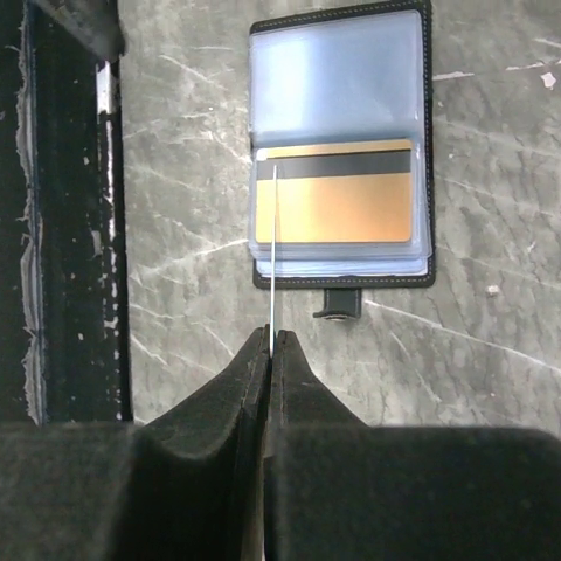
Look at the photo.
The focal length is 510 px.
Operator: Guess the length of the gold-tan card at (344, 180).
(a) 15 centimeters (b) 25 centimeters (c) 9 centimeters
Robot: c
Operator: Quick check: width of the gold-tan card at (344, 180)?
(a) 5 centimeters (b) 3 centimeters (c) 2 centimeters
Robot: a
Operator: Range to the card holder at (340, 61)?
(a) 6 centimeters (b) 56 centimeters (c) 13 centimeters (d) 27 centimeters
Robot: d
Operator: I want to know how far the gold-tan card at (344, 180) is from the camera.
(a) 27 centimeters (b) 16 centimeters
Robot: a
